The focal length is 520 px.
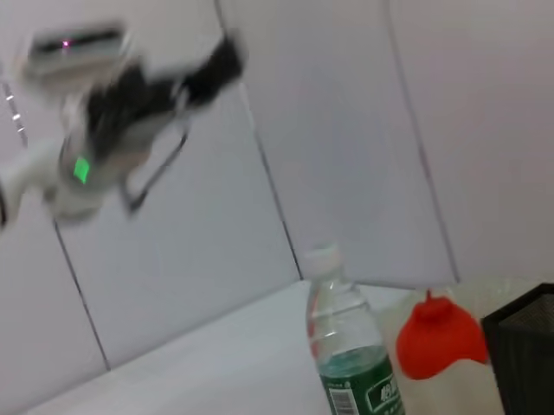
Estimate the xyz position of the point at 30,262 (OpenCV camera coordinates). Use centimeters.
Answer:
(-40.0, 8.5, 83.9)

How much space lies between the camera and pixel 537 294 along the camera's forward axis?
386 millimetres

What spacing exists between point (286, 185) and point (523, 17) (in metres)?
0.536

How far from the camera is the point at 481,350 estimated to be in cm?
50.5

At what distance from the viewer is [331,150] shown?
0.860m

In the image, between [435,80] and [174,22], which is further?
[174,22]

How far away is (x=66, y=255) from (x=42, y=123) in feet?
0.714

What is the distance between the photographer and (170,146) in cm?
94.5

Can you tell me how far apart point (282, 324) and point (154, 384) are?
0.684ft

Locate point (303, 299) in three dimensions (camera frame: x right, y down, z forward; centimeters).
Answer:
(3.6, 16.0, 92.1)

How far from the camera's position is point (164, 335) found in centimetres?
93.0

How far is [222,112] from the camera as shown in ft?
3.258

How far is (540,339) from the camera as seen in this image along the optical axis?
0.322m

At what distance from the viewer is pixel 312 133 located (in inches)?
34.89

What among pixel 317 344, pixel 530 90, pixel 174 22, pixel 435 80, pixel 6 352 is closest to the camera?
pixel 317 344

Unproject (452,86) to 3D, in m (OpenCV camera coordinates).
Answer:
(0.205, -0.148, 0.638)

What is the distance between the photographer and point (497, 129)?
60.8 cm

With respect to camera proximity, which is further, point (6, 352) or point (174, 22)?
point (174, 22)

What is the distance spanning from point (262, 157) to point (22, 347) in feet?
1.728

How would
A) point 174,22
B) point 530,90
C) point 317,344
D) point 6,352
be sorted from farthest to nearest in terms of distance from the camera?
point 174,22, point 6,352, point 530,90, point 317,344

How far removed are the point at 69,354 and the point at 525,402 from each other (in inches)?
28.73

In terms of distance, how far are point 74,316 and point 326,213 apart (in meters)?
0.455

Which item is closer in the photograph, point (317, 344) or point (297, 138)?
point (317, 344)
